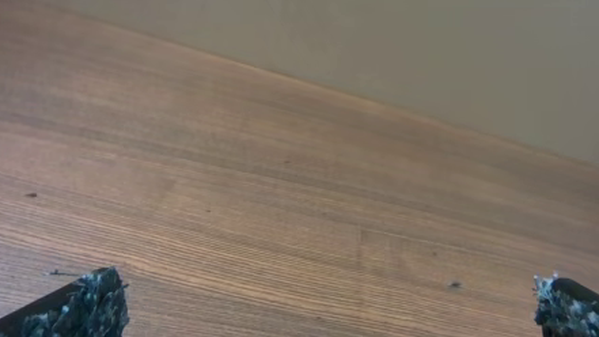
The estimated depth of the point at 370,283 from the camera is 34.0 centimetres.
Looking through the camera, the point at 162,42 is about 59.0 centimetres away.
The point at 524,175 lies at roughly 55.4 centimetres from the camera.
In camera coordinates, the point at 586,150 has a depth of 63.3 centimetres.
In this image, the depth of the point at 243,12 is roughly 57.5 centimetres.
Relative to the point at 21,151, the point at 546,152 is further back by 27.4 centimetres.
